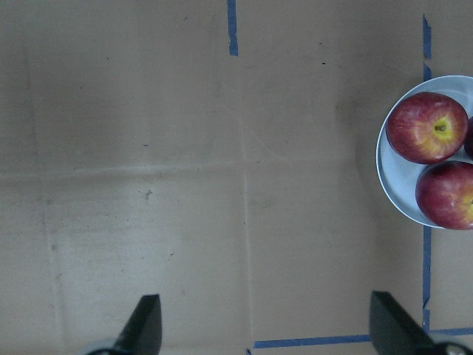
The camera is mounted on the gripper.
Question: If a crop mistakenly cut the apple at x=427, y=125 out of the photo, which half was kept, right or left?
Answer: left

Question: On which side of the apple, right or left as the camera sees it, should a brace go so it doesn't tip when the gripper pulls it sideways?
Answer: left

